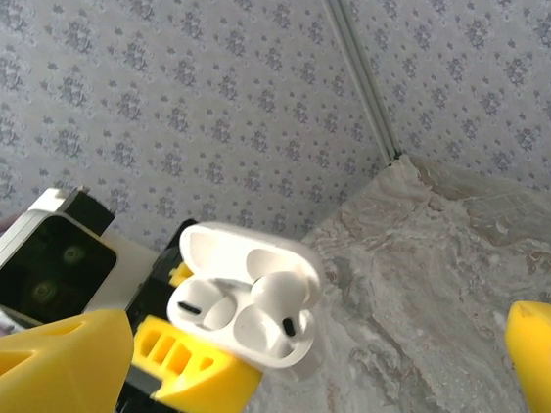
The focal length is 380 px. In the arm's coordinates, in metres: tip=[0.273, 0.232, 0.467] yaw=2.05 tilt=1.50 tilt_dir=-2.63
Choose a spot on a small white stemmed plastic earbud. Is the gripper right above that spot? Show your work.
Small white stemmed plastic earbud: at (279, 295)
Going straight down, the gripper lands: below the picture
Offset right in the picture ~ -0.016 m
Offset up in the picture ~ 0.019 m
Picture right, in the arm's axes = (cos(yaw), sin(yaw)) = (cos(2.05), sin(2.05)) = (-0.461, 0.887)
Picture up, in the arm's axes = (-sin(yaw), cos(yaw)) = (-0.887, -0.461)
Move = offset right * picture right + offset up * picture up = -0.016 * (-0.461, 0.887) + 0.019 * (-0.887, -0.461) = (-0.009, -0.023) m
Goal = tip + move = (0.273, 0.232) + (-0.009, -0.023) = (0.264, 0.209) m
Distance to move = sqrt((-0.009)**2 + (-0.023)**2) = 0.025 m
Lined up (within 0.02 m)? 0.025 >= 0.02, so no
